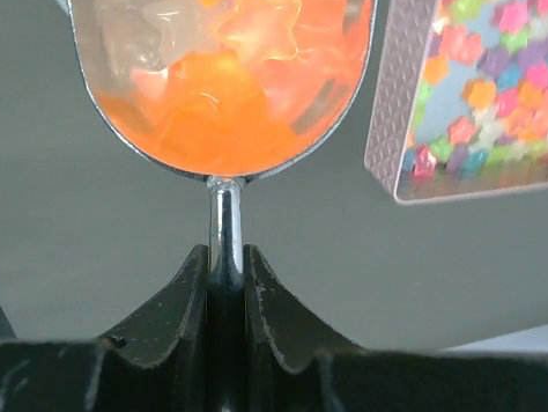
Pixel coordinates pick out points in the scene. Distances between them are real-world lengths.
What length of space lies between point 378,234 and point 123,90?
0.330 metres

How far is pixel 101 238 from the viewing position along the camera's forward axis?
0.338m

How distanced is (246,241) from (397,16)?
0.201 m

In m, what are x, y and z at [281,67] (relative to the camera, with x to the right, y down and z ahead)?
(0.002, -0.039, 0.126)

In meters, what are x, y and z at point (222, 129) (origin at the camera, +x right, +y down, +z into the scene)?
(-0.015, -0.022, 0.127)

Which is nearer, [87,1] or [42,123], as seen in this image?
[87,1]

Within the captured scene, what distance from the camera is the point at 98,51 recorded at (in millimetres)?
120

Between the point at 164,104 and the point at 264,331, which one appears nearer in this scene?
the point at 264,331

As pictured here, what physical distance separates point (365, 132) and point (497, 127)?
11.0 cm

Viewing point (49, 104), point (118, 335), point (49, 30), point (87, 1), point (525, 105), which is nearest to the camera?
point (118, 335)

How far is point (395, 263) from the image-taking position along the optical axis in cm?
44.8

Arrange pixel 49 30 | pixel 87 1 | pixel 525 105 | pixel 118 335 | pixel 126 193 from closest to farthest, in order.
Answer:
pixel 118 335 → pixel 87 1 → pixel 49 30 → pixel 126 193 → pixel 525 105

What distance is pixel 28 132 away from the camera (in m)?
0.276

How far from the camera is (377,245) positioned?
1.397 ft

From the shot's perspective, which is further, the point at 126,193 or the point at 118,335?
the point at 126,193

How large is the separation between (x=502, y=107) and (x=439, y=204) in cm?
9.8

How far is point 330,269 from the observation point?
1.402ft

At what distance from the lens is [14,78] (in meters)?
0.255

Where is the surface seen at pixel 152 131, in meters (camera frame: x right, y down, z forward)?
(-0.035, -0.021, 0.126)

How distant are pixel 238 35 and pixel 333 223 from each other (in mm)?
287

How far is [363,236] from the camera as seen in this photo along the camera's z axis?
0.415m

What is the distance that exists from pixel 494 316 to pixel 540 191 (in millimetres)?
179

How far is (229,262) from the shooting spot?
11.8cm
